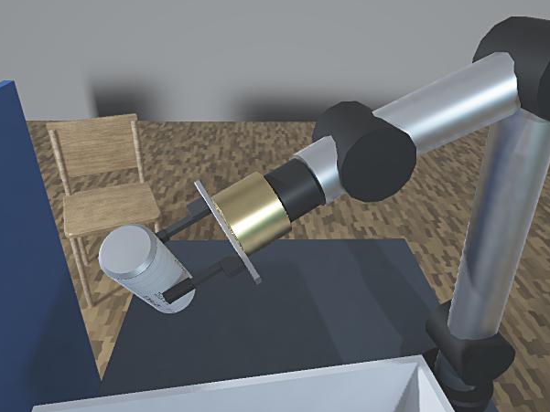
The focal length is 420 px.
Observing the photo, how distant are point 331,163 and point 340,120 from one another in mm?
55

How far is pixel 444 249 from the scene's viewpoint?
2.617 m

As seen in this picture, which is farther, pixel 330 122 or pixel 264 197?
pixel 330 122

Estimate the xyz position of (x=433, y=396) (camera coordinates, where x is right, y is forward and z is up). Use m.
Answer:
(0.162, 0.426, -0.195)

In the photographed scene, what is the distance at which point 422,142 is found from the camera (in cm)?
42.8

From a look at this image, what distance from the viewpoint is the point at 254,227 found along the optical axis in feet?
1.339

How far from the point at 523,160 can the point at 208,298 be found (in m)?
0.617

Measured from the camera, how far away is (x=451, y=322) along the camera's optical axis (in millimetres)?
600

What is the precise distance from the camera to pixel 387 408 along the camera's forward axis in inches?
19.28

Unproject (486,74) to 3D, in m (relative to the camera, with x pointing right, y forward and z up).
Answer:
(0.204, 0.401, 0.127)

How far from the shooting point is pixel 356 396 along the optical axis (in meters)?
0.467

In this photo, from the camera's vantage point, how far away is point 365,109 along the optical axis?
46.0 centimetres

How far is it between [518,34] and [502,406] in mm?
1764

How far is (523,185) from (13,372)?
93.4 cm

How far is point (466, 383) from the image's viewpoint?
595mm

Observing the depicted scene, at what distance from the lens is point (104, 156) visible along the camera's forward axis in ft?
7.135

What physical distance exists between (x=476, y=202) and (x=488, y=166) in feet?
0.171

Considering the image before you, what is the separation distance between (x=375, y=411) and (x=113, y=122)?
1.991m

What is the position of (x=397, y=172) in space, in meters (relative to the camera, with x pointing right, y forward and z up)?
(0.129, 0.439, 0.036)
